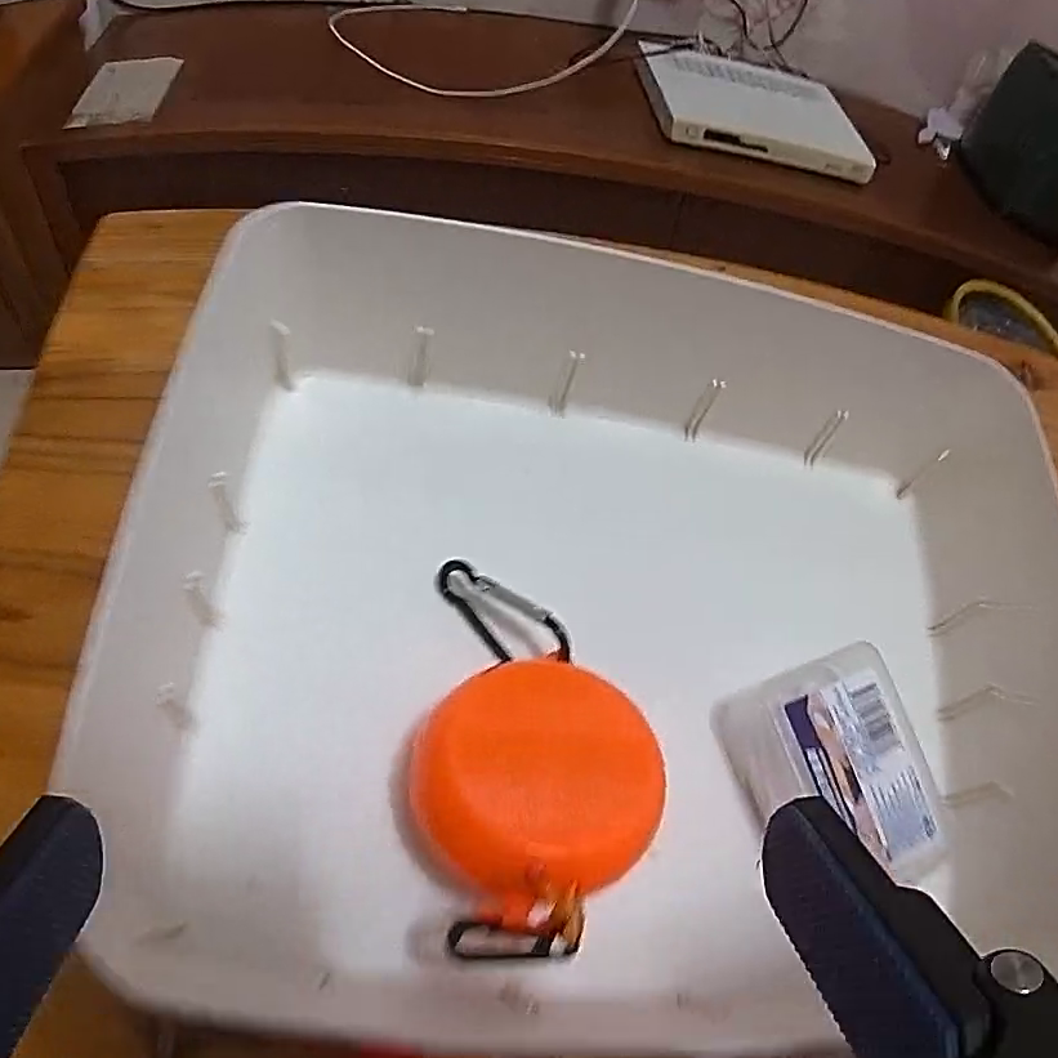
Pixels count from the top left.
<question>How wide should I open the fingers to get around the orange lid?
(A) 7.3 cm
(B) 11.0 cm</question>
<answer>A</answer>
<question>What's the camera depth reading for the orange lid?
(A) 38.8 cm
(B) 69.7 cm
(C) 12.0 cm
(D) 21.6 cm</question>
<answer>D</answer>
